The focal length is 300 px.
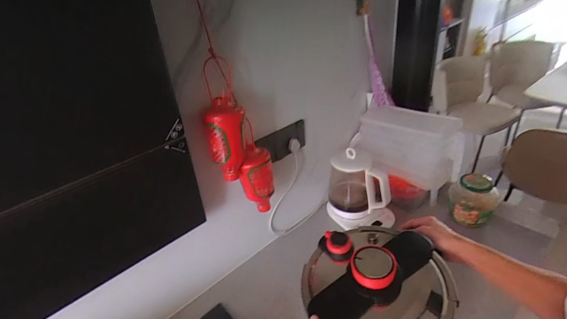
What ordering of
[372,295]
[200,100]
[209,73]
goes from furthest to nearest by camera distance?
1. [200,100]
2. [209,73]
3. [372,295]

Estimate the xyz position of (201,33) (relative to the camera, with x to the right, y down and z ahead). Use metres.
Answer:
(-0.156, -0.240, 0.563)

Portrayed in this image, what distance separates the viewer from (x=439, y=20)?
1.192 meters

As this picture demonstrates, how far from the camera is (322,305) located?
509 mm

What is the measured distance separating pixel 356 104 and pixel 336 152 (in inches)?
7.80

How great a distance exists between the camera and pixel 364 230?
649 mm

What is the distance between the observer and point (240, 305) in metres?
0.774

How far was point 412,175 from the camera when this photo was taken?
35.58 inches

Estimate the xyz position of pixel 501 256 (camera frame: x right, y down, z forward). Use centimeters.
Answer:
(37.9, 16.8, 51.5)

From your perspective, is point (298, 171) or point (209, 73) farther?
point (298, 171)

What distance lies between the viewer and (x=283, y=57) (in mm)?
869

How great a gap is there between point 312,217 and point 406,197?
0.319 m

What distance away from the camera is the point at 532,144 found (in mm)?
1361

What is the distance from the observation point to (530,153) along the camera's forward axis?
4.458 ft

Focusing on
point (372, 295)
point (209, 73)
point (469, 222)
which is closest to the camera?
point (372, 295)

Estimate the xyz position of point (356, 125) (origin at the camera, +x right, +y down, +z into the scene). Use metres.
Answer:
(0.281, -0.133, 1.150)

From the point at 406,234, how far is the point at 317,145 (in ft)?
1.407

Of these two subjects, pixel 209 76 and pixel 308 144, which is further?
pixel 308 144

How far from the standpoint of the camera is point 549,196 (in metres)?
1.414

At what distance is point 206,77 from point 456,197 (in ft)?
2.644

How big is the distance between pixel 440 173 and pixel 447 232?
337 millimetres

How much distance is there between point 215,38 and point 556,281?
0.782m

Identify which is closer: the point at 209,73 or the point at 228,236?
the point at 209,73
